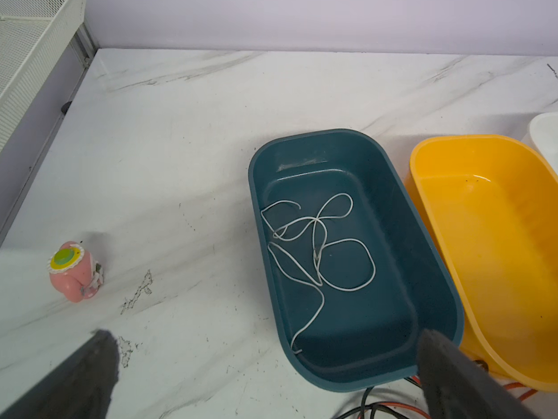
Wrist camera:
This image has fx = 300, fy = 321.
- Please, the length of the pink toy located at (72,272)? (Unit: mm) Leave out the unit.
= 61
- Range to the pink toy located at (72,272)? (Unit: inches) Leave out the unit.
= 11.3
